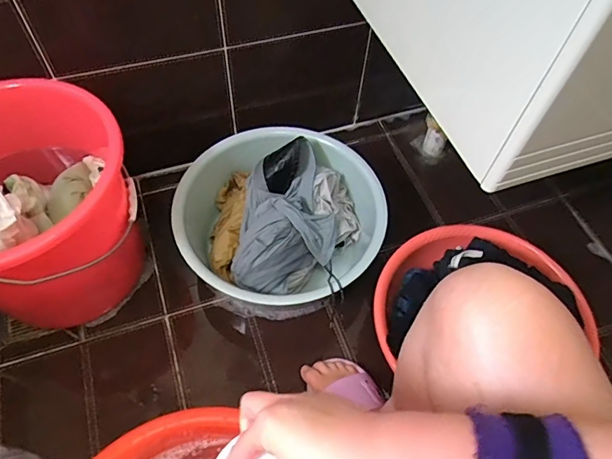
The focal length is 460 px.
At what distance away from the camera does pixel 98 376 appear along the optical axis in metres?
1.068

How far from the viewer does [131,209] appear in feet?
2.583

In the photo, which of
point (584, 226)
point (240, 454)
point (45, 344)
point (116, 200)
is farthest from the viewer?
point (584, 226)

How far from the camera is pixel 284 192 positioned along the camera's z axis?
917 mm

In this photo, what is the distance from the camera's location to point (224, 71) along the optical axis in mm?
931

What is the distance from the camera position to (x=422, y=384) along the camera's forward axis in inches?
17.98

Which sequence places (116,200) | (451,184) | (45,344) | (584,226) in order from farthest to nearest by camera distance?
(451,184), (584,226), (45,344), (116,200)

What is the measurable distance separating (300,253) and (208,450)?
1.239 ft

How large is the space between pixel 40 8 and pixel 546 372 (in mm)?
913

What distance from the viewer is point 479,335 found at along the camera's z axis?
1.266ft

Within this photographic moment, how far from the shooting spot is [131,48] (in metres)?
0.860

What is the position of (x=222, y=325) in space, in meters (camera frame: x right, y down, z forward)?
(-0.185, 0.213, 1.032)

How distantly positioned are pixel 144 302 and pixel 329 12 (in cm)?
67.3

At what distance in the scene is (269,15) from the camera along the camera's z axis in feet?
3.227

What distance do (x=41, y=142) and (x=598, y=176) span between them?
3.692 ft

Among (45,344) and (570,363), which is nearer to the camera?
(570,363)

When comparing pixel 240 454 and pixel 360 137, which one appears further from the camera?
pixel 360 137

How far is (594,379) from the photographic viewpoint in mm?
383

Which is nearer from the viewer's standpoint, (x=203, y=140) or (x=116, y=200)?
(x=116, y=200)

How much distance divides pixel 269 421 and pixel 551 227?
876mm

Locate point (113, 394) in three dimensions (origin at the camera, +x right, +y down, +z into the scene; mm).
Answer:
(-447, 382, 1078)

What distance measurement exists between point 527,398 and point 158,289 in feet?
2.370

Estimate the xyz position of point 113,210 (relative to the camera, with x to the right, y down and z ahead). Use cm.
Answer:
(-32.0, -3.1, 77.1)
